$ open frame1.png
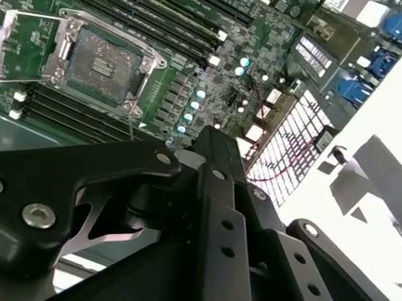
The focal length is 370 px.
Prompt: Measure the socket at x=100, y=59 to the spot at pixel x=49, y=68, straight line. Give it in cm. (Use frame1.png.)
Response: ~4.8 cm

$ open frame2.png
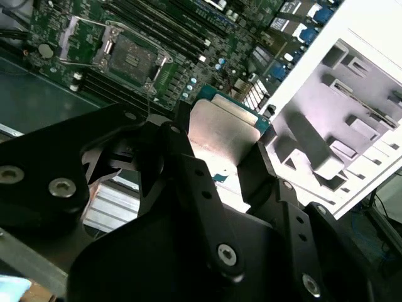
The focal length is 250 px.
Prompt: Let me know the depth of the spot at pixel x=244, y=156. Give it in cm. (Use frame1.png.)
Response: It's about 35.5 cm away.

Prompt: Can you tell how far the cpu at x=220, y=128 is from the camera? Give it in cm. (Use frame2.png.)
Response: That's 14.7 cm.

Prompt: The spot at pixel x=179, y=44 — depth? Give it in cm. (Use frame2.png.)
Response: 35.2 cm or so.

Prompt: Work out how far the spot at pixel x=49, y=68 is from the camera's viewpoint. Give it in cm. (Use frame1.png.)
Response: Maybe 33.8 cm.

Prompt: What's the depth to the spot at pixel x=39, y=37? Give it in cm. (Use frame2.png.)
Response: 35.2 cm or so.

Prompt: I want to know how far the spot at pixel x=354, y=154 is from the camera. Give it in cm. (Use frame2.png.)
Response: Its depth is about 44.4 cm.

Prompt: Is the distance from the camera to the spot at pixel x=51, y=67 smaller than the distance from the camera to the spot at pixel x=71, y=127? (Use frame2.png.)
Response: no

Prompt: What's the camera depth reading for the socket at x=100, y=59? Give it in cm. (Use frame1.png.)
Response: Roughly 34.0 cm.

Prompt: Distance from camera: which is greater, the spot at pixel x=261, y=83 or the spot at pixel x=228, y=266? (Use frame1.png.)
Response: The farther one is the spot at pixel x=261, y=83.

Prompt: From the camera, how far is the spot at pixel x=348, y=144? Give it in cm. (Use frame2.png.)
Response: 44.2 cm.

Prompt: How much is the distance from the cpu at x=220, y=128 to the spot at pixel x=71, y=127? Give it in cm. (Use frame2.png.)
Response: Approximately 8.4 cm.

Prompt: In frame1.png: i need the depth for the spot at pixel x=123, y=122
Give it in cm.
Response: The depth is 37.1 cm.

